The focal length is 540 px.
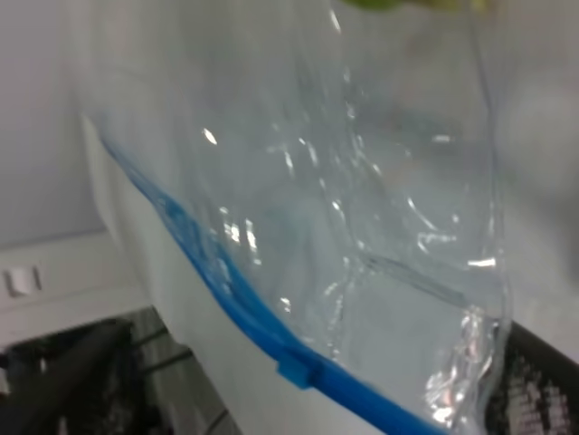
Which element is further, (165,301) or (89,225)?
(89,225)

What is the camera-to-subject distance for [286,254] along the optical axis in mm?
273

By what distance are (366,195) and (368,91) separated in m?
0.04

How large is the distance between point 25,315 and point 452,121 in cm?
167.2

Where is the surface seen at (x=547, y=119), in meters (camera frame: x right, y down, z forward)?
(0.062, -0.024, 0.130)

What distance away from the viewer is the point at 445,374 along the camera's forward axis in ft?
0.60

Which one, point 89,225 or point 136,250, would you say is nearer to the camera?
point 136,250

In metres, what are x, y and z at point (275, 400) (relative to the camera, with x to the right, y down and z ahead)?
(-0.007, 0.107, 0.327)

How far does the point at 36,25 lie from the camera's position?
740 millimetres

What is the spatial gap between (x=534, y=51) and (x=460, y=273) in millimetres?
67

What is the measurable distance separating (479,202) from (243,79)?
158 millimetres

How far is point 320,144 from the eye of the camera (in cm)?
22.3

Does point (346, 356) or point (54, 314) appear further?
point (54, 314)

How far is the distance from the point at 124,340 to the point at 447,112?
0.11 meters

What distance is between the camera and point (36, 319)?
1606mm

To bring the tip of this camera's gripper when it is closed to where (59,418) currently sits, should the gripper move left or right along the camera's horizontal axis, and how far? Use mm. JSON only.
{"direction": "left", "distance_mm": 40}

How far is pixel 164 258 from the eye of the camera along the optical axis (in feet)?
1.66

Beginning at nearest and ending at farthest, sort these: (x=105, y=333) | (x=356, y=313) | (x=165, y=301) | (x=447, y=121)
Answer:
(x=105, y=333)
(x=447, y=121)
(x=356, y=313)
(x=165, y=301)

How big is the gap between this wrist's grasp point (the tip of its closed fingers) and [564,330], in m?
0.07

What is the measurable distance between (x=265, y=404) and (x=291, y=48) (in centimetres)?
22.1

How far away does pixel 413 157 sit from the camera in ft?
0.57

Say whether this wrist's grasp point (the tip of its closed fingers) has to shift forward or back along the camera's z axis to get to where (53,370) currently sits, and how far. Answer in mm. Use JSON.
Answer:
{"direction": "back", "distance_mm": 25}

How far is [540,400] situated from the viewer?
0.10m

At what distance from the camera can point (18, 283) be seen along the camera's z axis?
1.56 m

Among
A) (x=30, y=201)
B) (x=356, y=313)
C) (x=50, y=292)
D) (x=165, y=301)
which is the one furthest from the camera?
(x=50, y=292)

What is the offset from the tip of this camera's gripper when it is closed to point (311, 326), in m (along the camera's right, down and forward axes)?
(0.007, 0.020, 0.144)

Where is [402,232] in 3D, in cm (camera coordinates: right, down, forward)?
(3.9, 0.4, 18.8)
